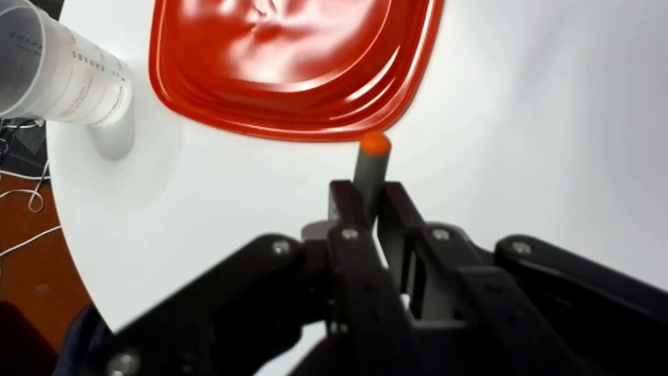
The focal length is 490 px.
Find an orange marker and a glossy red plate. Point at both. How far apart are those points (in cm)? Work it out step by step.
Orange marker: pixel (374, 147), depth ≈ 15.4 cm
Glossy red plate: pixel (301, 0), depth ≈ 36.7 cm
Offset in the image plane ≈ 11.7 cm
Depth offset = 36.7 − 15.4 = 21.3 cm
Total distance = √(offset in the image plane² + depth offset²) = √(11.7² + 21.3²) = 24.3 cm
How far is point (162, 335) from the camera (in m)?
0.090
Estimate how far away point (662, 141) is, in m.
0.286
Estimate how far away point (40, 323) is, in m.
1.405
